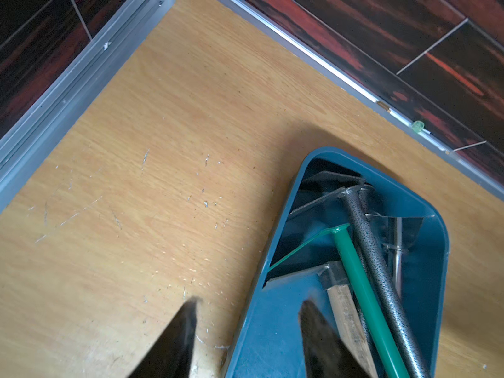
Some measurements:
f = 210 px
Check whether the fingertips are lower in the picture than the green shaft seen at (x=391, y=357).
no
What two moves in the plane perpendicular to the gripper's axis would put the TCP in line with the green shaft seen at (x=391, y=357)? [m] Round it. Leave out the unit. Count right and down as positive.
0.17, 0.18
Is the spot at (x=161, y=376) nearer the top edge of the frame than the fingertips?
no
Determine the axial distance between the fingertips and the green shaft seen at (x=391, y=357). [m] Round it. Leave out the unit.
0.07
